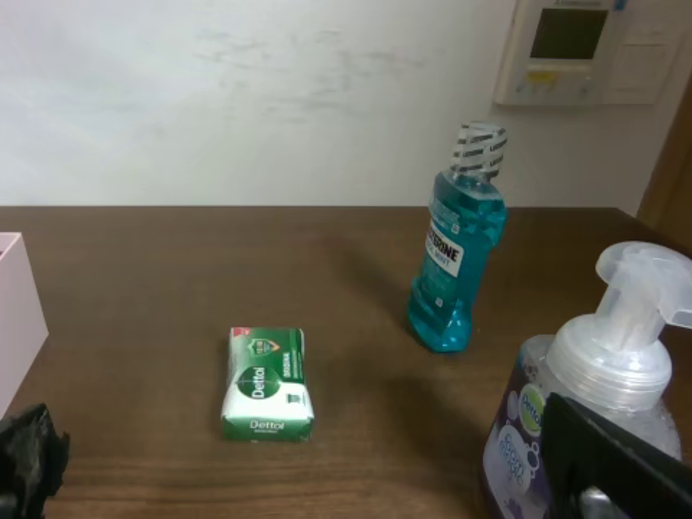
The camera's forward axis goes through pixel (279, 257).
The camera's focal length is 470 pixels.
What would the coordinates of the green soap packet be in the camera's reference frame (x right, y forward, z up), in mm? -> -8, 284, -96
